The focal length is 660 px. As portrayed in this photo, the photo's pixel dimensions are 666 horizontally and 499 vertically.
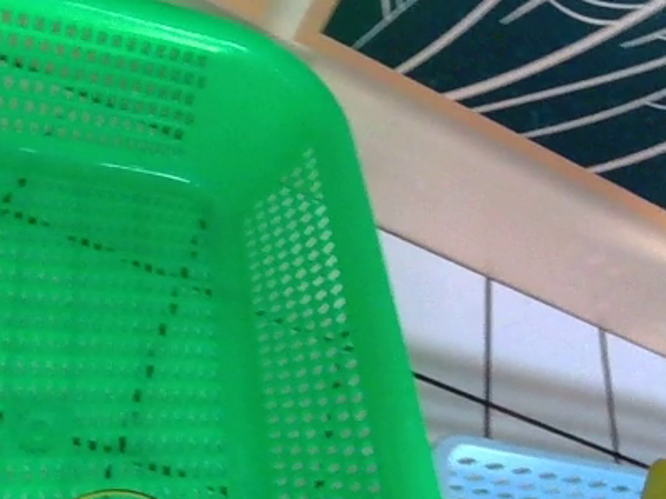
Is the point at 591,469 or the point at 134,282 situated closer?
the point at 591,469

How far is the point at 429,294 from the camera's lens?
43.6cm

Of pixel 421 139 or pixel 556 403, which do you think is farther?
pixel 556 403

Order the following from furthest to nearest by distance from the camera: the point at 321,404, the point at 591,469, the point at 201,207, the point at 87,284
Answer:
the point at 201,207 → the point at 87,284 → the point at 591,469 → the point at 321,404

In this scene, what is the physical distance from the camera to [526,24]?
32.7cm

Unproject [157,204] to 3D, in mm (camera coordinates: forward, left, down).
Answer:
(368, 99, -25)

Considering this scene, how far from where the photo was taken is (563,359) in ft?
1.504

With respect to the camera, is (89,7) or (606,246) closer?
(89,7)

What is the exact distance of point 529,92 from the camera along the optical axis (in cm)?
35.6

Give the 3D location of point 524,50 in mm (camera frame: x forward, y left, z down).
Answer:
(338, -97, -101)

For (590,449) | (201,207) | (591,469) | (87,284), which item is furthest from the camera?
(590,449)

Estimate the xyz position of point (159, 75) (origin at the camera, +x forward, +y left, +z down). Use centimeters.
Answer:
(34.1, 9.1, -9.1)

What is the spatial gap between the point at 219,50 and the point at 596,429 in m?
0.334

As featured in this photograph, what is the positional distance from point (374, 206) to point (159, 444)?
0.683ft

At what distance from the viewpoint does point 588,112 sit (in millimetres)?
360

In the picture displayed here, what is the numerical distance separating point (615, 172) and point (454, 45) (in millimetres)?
126

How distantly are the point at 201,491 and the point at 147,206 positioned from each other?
0.515 feet

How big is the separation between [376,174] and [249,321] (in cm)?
13.2

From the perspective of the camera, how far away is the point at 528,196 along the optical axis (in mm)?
409

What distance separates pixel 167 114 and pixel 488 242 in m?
0.223

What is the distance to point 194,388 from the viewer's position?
0.322m

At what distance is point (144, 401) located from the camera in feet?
1.014

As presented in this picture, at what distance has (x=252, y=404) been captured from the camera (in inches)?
12.40
